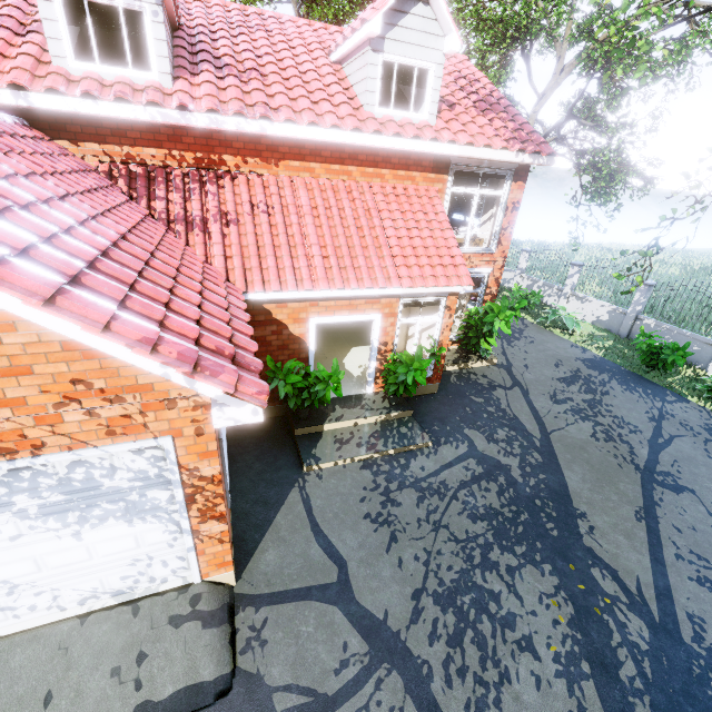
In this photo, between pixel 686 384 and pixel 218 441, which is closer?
pixel 218 441

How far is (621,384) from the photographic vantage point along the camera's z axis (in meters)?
11.8

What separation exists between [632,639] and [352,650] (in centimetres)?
395

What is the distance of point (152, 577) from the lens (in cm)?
477

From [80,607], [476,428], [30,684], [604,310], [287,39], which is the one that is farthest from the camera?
[604,310]

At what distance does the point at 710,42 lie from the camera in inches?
361

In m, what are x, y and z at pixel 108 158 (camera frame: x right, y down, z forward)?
(-5.00, -3.99, 7.19)

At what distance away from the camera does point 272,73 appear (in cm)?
827

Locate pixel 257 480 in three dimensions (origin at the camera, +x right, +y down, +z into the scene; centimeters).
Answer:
(-195, 246, 705)

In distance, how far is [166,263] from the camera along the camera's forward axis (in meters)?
5.32

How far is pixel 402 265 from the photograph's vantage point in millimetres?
8305

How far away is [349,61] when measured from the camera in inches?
351

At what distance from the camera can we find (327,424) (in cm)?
827

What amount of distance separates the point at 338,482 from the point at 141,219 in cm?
613

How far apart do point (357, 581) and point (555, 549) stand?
11.5 ft

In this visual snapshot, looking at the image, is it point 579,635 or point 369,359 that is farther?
point 369,359

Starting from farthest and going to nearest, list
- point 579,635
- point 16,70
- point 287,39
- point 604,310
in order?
point 604,310, point 287,39, point 16,70, point 579,635

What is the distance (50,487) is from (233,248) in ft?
16.5

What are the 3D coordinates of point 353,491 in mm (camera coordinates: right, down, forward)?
(-55, 2649, 6977)

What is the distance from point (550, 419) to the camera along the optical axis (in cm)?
962

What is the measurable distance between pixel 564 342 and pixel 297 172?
40.6 feet

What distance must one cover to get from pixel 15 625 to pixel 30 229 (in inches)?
185
